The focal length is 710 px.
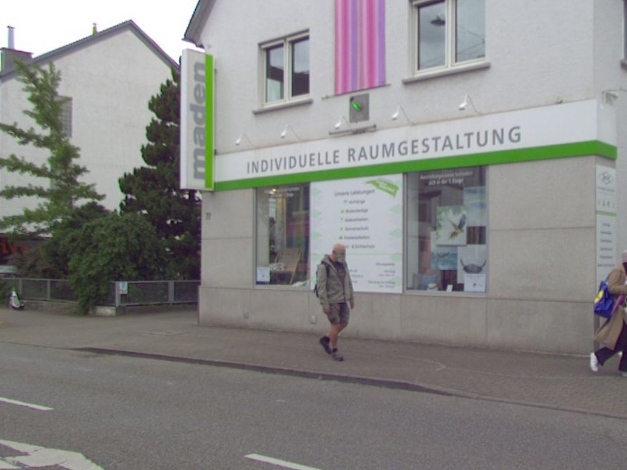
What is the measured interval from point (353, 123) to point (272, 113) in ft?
7.86

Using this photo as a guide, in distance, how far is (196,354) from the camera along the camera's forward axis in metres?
12.3

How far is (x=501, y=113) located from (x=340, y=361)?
476cm

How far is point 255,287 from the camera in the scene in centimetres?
1567

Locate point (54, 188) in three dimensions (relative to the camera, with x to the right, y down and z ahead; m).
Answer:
(-9.80, -1.71, 28.05)

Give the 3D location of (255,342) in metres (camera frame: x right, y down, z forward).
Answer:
(-1.08, 1.98, 13.61)

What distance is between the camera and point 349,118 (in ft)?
45.6

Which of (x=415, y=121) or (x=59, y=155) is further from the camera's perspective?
(x=59, y=155)

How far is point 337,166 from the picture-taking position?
13982mm

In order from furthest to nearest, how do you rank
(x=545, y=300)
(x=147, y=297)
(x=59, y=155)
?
1. (x=59, y=155)
2. (x=147, y=297)
3. (x=545, y=300)

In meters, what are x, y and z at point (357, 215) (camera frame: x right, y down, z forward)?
(0.88, -0.36, 13.61)

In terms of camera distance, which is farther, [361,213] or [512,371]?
[361,213]

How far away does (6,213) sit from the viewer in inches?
1234

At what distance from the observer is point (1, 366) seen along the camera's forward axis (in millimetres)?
11582

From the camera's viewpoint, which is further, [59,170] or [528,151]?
[59,170]

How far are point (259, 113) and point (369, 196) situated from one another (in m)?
3.70

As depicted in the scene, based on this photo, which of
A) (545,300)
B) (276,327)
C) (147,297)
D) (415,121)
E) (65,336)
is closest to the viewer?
(545,300)

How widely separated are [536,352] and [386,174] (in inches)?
168

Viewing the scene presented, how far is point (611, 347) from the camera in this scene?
876 centimetres

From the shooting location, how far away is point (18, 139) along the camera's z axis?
27.7 metres

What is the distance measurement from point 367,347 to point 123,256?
34.1 ft

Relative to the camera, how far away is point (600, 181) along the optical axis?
1036cm

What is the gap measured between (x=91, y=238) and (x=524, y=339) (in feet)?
46.5
